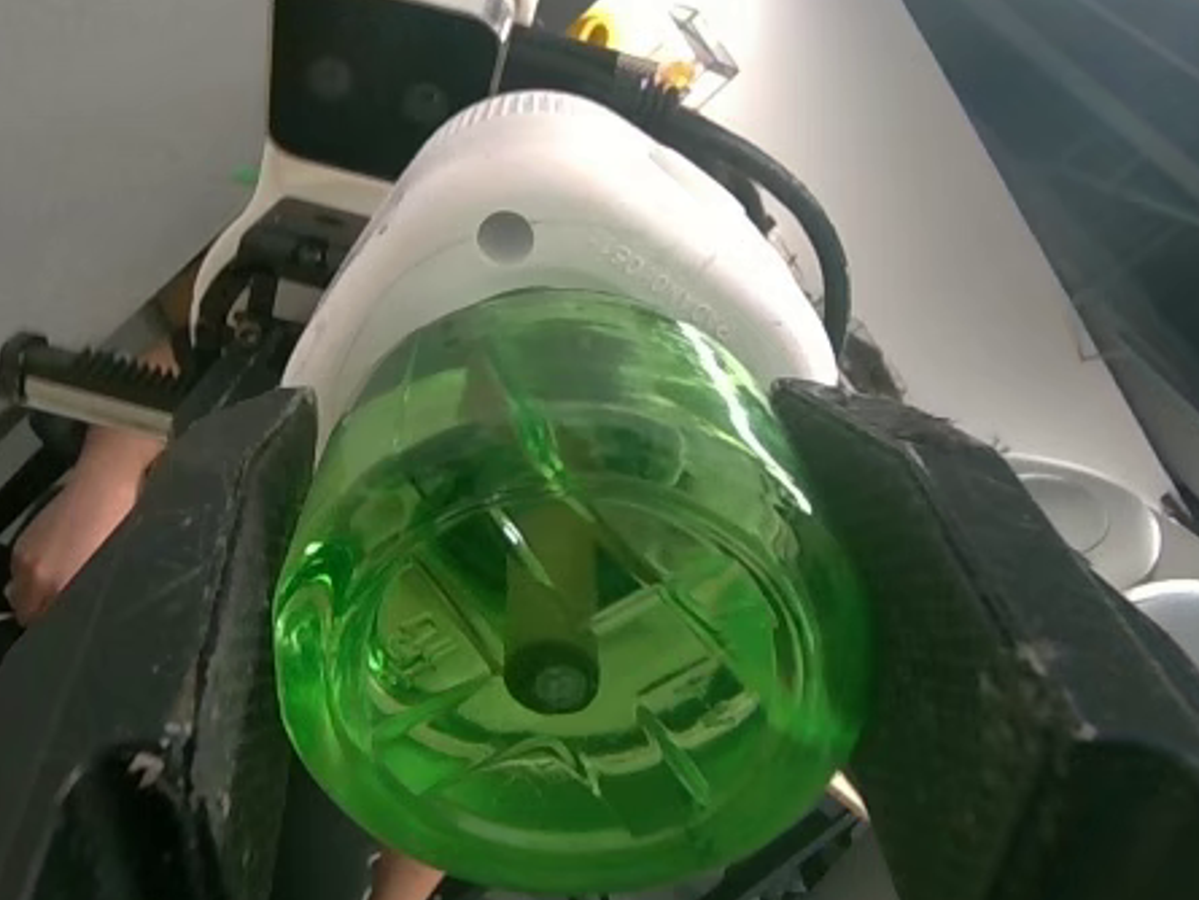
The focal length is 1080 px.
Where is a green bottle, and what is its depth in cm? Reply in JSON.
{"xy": [569, 607], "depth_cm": 8.0}
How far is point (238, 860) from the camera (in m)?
0.067
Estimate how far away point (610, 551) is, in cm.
7.9
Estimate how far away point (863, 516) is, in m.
0.082
